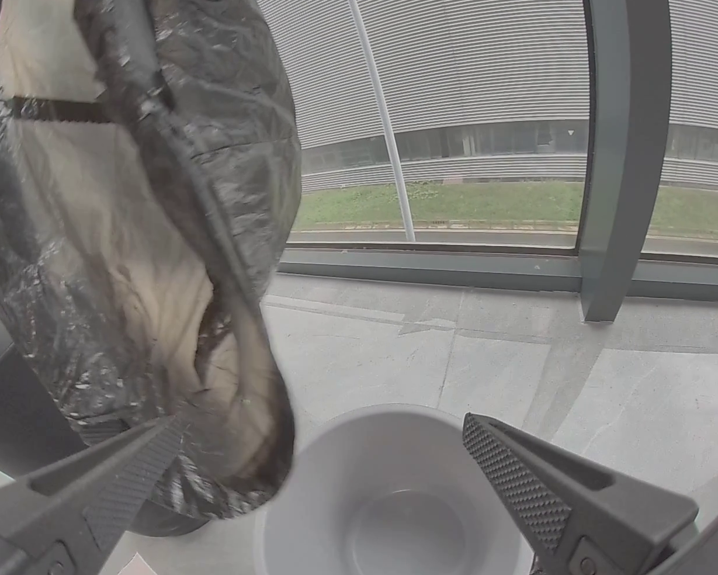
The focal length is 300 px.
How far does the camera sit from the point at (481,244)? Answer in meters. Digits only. 0.705
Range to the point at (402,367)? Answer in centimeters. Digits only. 59.1
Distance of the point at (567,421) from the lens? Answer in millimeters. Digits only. 426
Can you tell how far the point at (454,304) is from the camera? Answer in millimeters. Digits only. 675
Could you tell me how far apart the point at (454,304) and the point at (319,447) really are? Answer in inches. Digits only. 18.9
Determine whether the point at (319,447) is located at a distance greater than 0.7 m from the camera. No.
